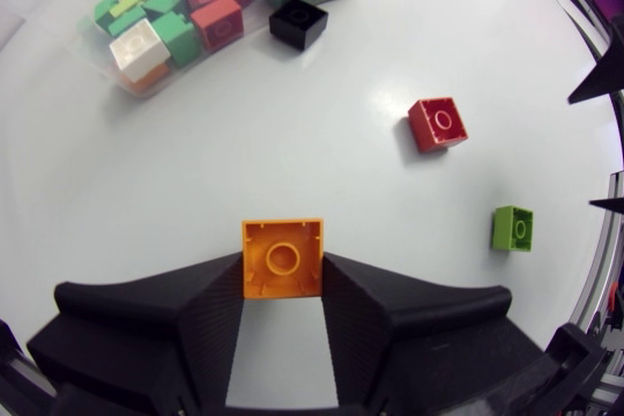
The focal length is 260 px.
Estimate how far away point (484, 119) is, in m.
0.167
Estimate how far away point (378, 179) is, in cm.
15.8
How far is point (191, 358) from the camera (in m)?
0.043
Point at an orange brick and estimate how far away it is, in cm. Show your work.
Location: (283, 258)
Endpoints: (281, 220), (281, 297)
Apparent size = 297 - 220 = 77 px
True size: about 3.1 cm
Distance from the camera = focal length * true size / apparent size = 260 * 3.1 / 77 = 10.5 cm
